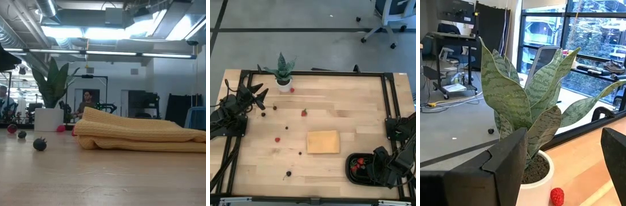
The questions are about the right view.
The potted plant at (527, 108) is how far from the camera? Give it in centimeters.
roughly 20.1 centimeters

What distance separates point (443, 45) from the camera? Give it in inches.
roughly 126.1 inches

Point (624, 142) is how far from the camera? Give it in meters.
roughly 0.078 meters

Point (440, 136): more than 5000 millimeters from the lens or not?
no

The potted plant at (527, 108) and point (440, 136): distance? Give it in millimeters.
roughly 2205 millimeters

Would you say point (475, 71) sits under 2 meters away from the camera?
no

